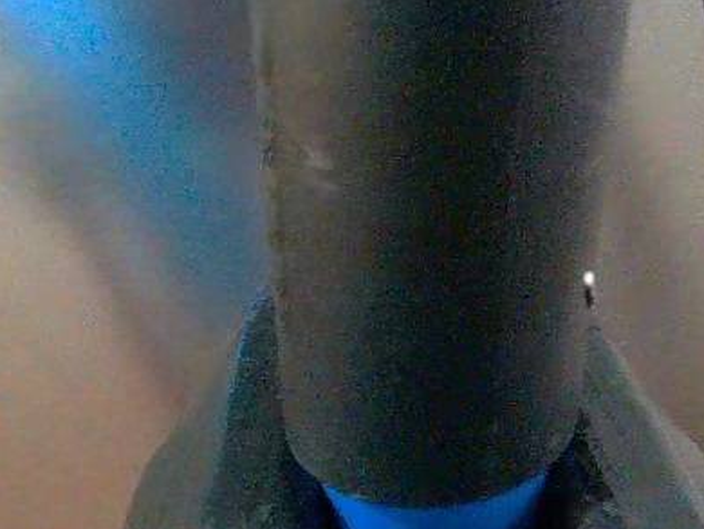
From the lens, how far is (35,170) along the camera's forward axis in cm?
33.0

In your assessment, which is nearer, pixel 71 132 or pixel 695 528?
pixel 695 528

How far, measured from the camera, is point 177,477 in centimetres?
6.3

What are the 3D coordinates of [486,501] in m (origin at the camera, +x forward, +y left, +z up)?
(0.059, -0.011, -0.019)

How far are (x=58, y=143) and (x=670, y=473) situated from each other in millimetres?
315

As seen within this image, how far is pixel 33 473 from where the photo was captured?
0.426 metres

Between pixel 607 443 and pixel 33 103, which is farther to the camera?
pixel 33 103

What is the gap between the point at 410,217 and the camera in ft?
0.169

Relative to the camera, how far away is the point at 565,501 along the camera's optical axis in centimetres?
6.3

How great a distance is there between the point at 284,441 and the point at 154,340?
1.113ft

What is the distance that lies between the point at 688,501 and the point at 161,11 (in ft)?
0.967

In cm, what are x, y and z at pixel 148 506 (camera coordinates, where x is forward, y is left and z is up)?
(6.3, 1.8, -2.1)

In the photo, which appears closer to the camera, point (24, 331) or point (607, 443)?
point (607, 443)

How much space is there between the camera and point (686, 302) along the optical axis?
444mm

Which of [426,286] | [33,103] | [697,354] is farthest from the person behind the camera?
[697,354]

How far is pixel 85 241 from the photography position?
351 millimetres

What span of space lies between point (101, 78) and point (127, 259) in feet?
0.298

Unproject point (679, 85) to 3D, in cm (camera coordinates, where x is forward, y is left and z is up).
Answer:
(36.8, -16.5, 9.0)

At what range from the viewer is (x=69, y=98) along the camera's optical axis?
0.316 m

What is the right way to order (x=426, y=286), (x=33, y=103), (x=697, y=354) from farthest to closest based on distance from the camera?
(x=697, y=354), (x=33, y=103), (x=426, y=286)

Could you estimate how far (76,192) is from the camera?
33.8 centimetres

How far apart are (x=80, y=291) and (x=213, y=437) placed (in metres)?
0.326
